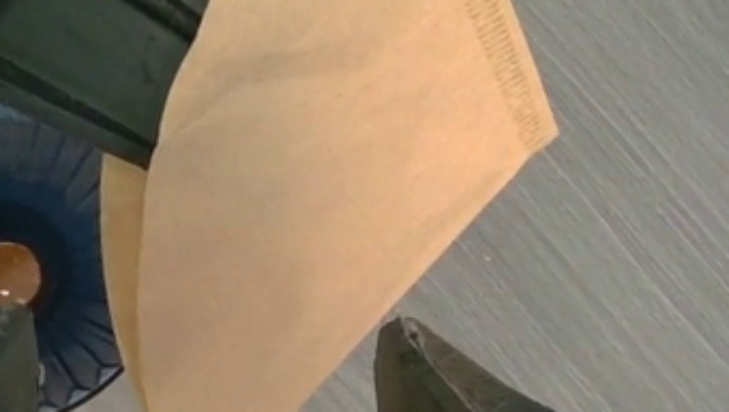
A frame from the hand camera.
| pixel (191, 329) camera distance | 6.6 inches |
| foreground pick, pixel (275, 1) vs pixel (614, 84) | pixel (275, 1) |
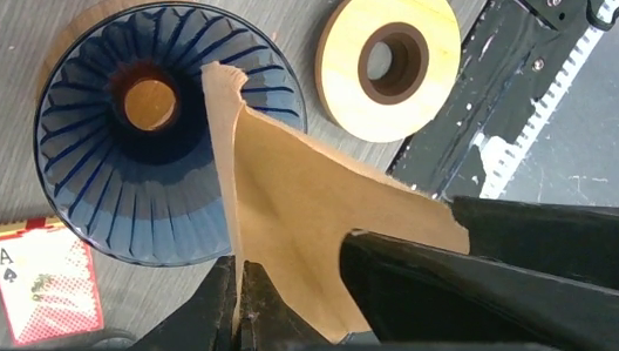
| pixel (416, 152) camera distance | 18.3 inches |
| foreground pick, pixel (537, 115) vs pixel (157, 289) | pixel (157, 289) |
